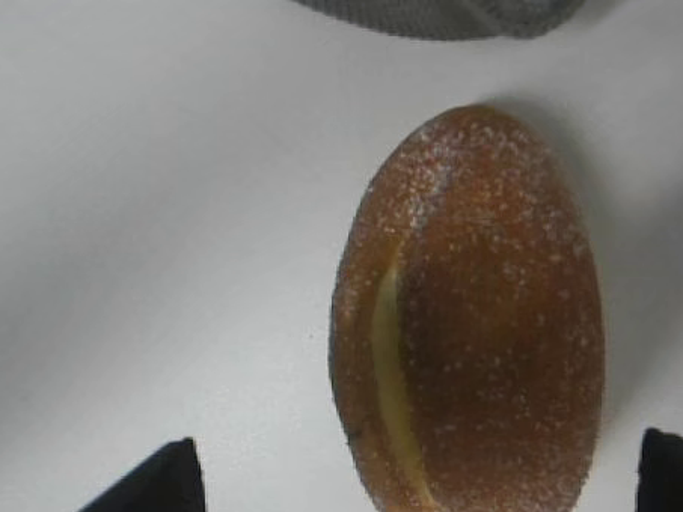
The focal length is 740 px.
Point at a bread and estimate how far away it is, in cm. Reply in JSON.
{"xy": [468, 342], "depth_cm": 15.3}
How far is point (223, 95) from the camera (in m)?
0.221
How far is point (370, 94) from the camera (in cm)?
21.6
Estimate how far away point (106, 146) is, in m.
0.227
